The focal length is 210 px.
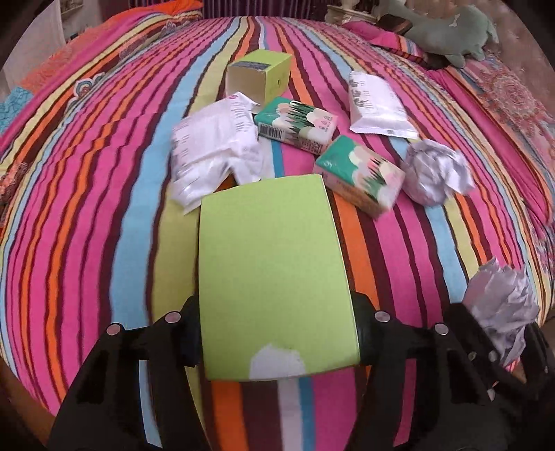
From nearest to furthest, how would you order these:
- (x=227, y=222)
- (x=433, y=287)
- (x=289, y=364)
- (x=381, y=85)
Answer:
(x=289, y=364) < (x=227, y=222) < (x=433, y=287) < (x=381, y=85)

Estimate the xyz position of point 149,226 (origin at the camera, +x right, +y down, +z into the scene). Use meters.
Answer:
(-0.098, 0.001, 0.144)

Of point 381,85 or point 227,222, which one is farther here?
point 381,85

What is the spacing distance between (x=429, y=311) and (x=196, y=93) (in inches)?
14.07

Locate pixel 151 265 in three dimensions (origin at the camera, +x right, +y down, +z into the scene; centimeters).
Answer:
(-8.9, 2.8, 13.0)

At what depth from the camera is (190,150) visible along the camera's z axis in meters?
0.142

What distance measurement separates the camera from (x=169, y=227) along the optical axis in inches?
5.70

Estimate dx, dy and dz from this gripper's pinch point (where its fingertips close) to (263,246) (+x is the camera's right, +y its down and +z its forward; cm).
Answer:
(-0.5, -2.7, -4.9)

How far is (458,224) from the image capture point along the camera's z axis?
0.559 feet

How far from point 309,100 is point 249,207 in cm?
22.3

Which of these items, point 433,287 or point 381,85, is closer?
point 433,287

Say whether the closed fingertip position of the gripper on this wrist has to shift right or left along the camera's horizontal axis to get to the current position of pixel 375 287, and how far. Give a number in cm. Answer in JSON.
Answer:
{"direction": "right", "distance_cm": 7.0}

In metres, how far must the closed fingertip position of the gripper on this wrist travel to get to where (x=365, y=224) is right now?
0.083

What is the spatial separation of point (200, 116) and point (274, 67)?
0.307 feet

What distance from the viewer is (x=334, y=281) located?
0.074 meters

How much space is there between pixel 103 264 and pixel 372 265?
0.206 m

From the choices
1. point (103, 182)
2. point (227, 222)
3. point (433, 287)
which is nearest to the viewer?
point (227, 222)

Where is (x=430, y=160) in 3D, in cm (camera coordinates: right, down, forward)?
(12.6, -5.3, 13.6)

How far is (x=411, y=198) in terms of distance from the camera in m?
0.170

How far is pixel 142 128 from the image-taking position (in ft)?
0.647

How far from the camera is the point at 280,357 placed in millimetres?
66

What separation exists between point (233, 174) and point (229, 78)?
0.128 m

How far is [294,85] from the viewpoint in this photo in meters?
0.258

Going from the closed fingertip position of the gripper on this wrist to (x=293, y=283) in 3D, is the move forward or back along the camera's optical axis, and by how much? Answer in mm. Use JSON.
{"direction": "back", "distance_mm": 55}

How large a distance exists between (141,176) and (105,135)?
12.6 centimetres

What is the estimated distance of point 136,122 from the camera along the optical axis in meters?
0.204

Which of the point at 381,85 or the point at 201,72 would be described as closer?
the point at 381,85
